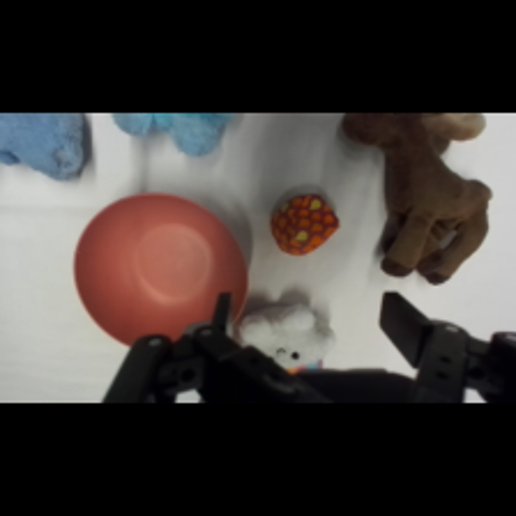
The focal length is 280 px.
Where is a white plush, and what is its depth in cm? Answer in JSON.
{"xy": [282, 328], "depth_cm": 31.6}
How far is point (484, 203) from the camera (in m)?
0.290
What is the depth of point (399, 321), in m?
0.131
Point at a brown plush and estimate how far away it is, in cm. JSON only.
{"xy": [427, 196], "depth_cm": 27.2}
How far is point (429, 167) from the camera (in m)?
0.268
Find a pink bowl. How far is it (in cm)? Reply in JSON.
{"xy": [160, 268], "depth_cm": 34.2}
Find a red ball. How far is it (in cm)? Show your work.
Location: (305, 222)
Opposite edges: (278, 245), (325, 198)
Size in the image = √((325 - 278)² + (245 - 198)²) = 66 px
True size ≈ 7.2 cm
Distance from the camera = focal length × true size / size in the image = 280 × 7.2 / 66 = 30.5 cm
